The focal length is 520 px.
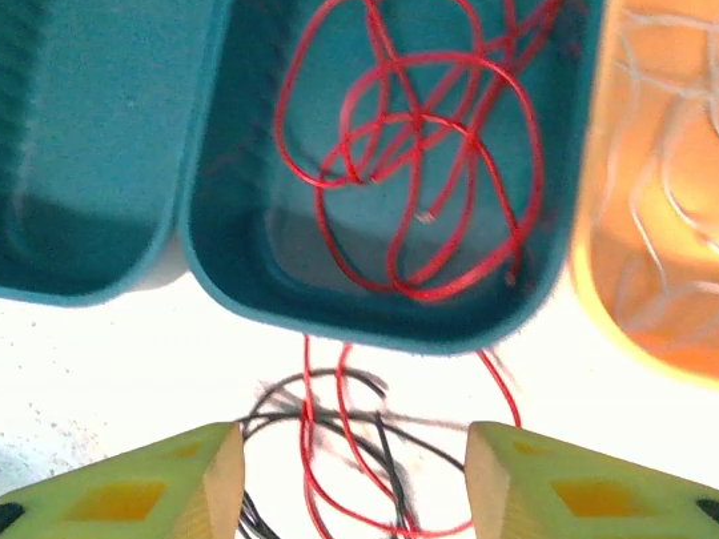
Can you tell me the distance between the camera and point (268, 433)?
0.917 feet

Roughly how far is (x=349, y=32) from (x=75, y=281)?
21.1 cm

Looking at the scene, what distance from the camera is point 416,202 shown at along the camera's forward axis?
273 mm

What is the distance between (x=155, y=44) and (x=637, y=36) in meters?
0.27

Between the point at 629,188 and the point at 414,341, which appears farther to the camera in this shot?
the point at 629,188

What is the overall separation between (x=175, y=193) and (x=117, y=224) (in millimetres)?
97

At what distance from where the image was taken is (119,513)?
2.81 inches

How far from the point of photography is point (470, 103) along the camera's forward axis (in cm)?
27.2

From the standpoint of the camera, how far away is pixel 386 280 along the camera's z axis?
0.27 metres

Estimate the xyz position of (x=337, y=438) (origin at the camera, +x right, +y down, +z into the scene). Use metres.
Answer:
(-0.012, 0.088, 0.273)

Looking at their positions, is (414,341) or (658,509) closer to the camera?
(658,509)

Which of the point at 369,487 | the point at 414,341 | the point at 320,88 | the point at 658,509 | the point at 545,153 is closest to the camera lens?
the point at 658,509

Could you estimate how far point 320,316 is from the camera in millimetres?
235

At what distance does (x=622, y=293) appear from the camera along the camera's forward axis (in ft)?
0.82

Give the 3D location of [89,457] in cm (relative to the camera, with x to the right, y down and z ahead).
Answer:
(-15.5, 10.8, 29.6)

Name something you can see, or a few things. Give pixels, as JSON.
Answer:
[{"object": "orange bin", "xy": [598, 196]}]

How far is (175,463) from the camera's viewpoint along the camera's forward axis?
0.07 m

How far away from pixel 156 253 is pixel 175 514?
184 mm
